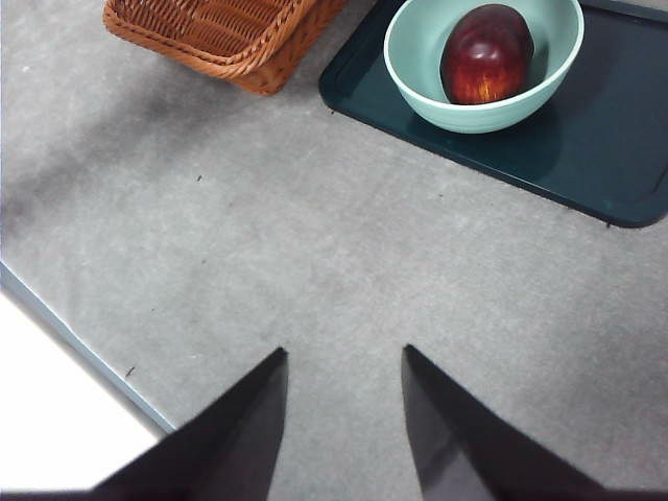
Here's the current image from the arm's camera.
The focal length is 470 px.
Prompt: To avoid a collision with the dark tray at (590, 151), should the gripper sidestep left or right?
Response: left

Prompt: Hey, the gripper's getting a bit close to the small dark maroon plum — which way should it scoot sideways to line up?
Response: right

Prompt: Pretend the robot grabs the green bowl at (421, 26) and brings it to the dark tray at (590, 151). Does the gripper carry it left or right in the frame?
Response: right

Prompt: Determine whether a 4 inches forward translation of the gripper leaves the fingertips short of the point level with the dark tray at (590, 151).
Response: yes

Prompt: Taking the small dark maroon plum as the starting point, is the dark tray at (590, 151) up or down in the frame?
Response: down

Prompt: From the dark tray at (590, 151), which vertical direction in the image leads to the green bowl at (421, 26)? Say up or down.
Response: up

